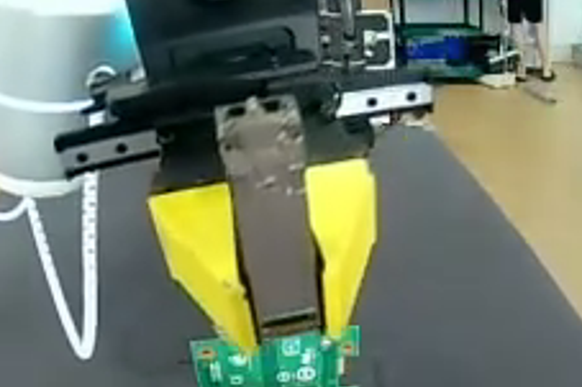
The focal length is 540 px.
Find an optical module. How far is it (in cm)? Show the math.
Pixel: (275, 183)
Opposite edges: (233, 222), (310, 212)
Span in pixels = sqrt((310 - 233)^2 + (222 - 212)^2) = 78 px
Actual span ≈ 1.4 cm
Depth = focal length * actual span / span in pixels = 540 * 1.4 / 78 = 9.7 cm
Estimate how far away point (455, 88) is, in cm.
343.6
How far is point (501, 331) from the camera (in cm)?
39.0
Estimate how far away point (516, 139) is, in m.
2.592
